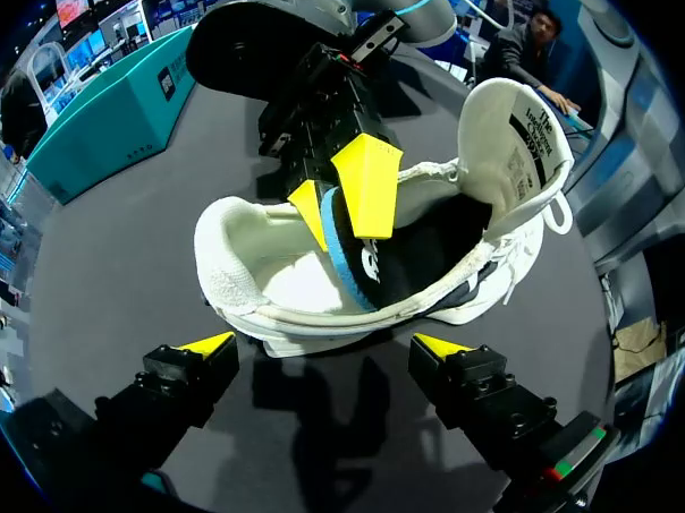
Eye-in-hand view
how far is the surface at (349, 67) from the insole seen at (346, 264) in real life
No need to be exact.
About 4 in.

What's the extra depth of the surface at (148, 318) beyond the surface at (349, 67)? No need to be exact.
About 3 in.

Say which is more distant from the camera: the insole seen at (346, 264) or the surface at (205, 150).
The surface at (205, 150).

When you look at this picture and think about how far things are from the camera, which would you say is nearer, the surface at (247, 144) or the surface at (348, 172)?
The surface at (348, 172).

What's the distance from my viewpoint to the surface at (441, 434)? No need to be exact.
About 6 in.

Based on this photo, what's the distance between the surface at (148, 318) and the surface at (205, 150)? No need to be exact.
About 9 in.

